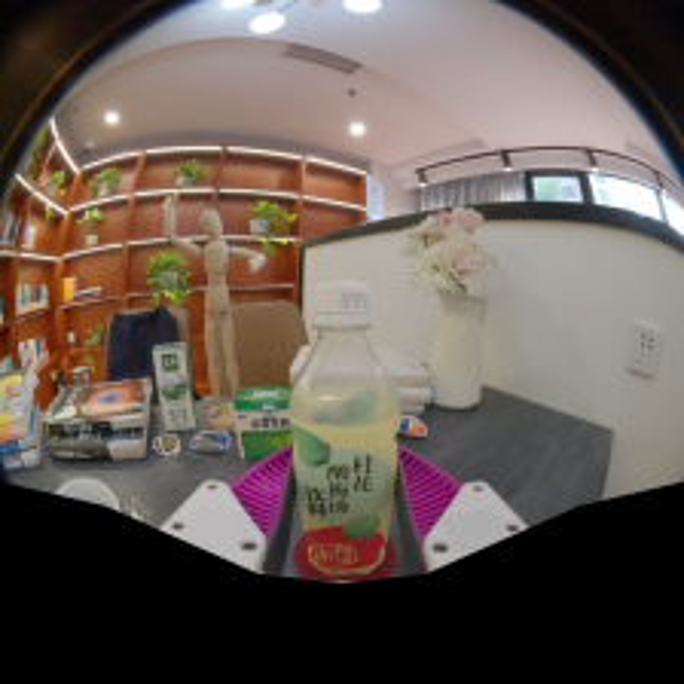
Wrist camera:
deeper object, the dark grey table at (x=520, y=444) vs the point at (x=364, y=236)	The point at (x=364, y=236)
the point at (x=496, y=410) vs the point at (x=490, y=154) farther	The point at (x=490, y=154)
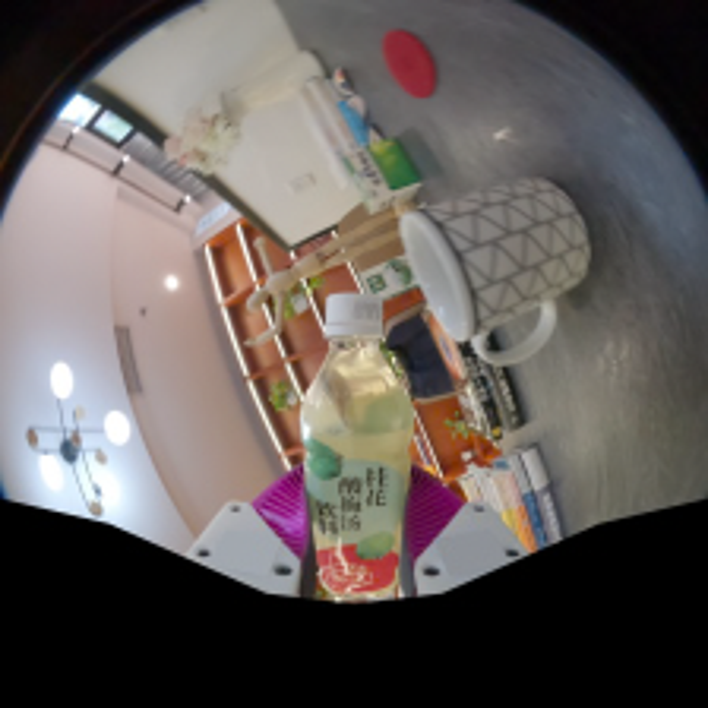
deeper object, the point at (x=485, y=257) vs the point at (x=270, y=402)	The point at (x=270, y=402)
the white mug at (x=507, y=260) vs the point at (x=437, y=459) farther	The point at (x=437, y=459)
